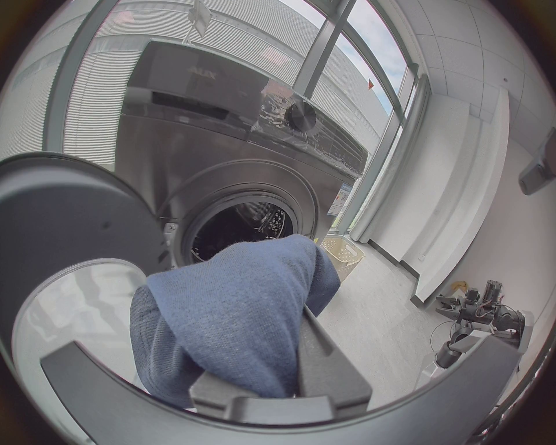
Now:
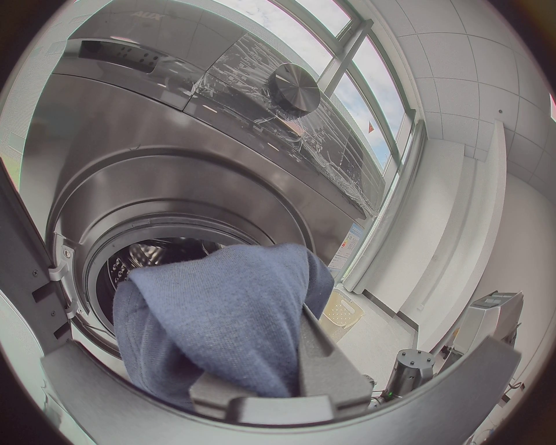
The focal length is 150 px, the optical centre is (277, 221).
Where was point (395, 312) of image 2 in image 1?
[398, 261]
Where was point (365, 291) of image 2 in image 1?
[370, 241]
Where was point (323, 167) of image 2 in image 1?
[320, 155]
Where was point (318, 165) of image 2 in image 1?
[317, 154]
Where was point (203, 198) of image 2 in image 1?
[258, 181]
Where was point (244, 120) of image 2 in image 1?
[277, 140]
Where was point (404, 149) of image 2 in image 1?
[407, 103]
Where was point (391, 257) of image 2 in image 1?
[394, 209]
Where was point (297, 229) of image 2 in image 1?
[306, 190]
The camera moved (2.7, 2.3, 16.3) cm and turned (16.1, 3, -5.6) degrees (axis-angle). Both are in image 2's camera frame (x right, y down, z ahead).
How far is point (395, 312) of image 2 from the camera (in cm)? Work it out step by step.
Same point in image 1: (398, 261)
Lens distortion: too large to triangulate
Depth ~ 157.8 cm
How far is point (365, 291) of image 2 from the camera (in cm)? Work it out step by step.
Same point in image 1: (370, 241)
Lens distortion: too large to triangulate
Depth ~ 200.3 cm
